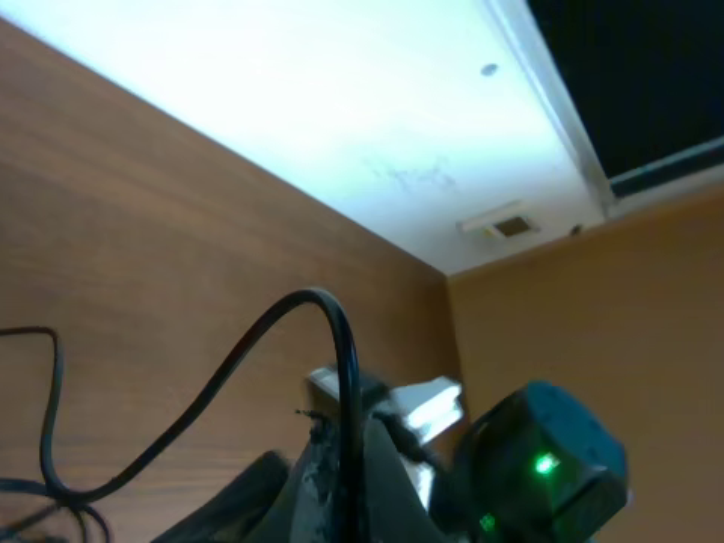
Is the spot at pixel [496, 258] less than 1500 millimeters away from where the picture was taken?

Yes

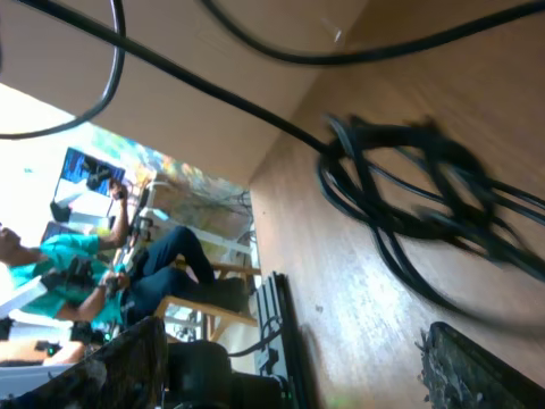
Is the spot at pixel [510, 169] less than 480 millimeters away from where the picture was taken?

Yes

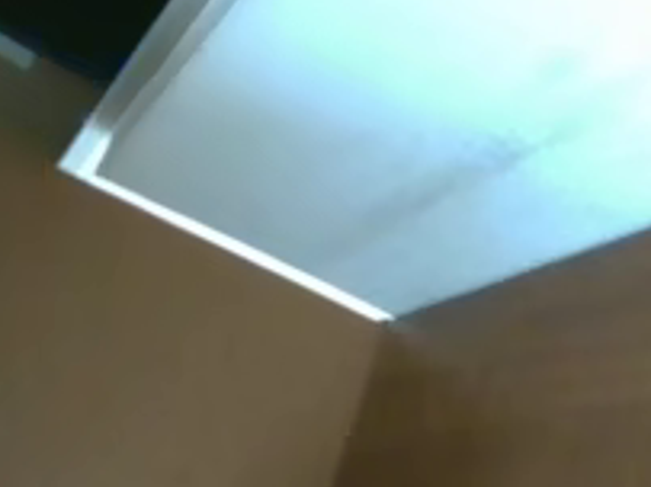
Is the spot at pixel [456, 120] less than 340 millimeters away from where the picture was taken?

No

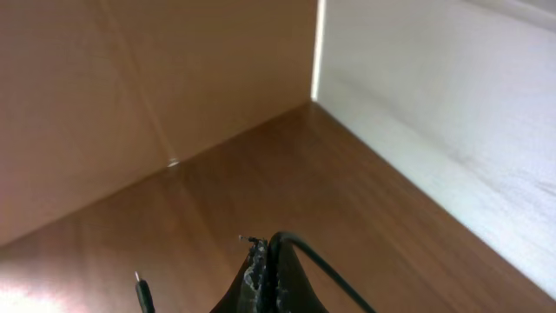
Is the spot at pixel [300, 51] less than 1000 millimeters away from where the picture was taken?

Yes

